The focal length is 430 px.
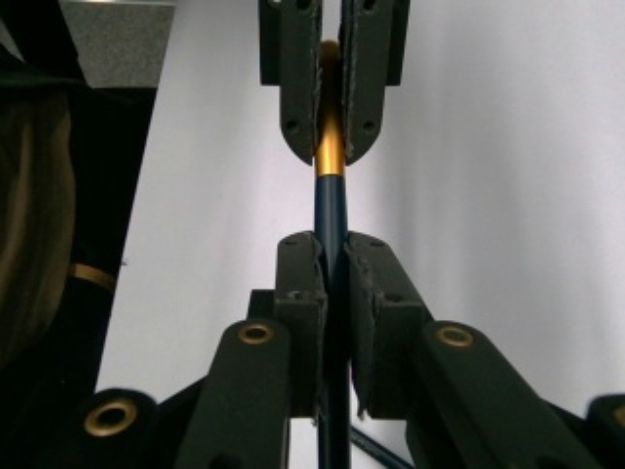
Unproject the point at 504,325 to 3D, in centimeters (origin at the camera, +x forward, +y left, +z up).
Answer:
(19.8, -8.7, -4.1)

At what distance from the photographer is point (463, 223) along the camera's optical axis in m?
0.216

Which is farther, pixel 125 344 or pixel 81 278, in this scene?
pixel 81 278

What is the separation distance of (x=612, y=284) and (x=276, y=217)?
16.2 centimetres

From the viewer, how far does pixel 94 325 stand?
0.303 meters

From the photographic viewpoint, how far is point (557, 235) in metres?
0.214

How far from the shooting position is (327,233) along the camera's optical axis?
0.310 feet

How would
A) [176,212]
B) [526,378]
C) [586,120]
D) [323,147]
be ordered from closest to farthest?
[323,147] → [526,378] → [176,212] → [586,120]

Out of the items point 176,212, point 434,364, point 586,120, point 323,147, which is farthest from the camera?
point 586,120

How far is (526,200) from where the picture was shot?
22.1 cm

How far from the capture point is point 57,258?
301mm

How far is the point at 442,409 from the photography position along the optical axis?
0.198 feet

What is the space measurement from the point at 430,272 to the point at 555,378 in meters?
0.068

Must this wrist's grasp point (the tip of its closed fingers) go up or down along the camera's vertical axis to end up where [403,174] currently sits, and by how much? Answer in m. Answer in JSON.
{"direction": "up", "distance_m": 0.038}

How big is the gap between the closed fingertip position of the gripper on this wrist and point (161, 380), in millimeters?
118

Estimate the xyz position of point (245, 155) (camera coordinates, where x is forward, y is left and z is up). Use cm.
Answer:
(22.8, 3.7, 4.3)

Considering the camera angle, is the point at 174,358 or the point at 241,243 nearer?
the point at 174,358

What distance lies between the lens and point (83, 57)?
1.016 meters

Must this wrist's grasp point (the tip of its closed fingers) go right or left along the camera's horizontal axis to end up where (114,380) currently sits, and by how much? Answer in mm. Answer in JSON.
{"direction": "left", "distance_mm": 91}

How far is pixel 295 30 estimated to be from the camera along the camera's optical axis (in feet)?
0.262

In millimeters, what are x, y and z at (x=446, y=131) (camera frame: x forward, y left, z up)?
(235, -72, 56)

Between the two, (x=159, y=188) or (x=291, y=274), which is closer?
(x=291, y=274)

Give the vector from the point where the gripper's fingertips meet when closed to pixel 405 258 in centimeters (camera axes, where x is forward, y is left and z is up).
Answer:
(9.6, -4.3, -0.5)

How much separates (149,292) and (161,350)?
0.095ft

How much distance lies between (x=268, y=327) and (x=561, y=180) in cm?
21.0

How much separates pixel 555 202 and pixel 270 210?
144 mm

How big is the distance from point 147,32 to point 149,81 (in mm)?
153
